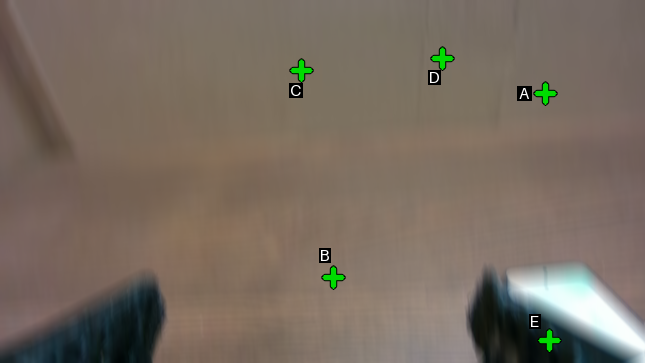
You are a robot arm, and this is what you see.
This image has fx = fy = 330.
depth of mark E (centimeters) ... 6.8
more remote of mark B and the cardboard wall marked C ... cardboard wall marked C
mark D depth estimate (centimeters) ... 54.7
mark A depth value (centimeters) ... 57.5
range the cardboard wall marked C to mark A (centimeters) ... 43.3
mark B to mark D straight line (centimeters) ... 42.4
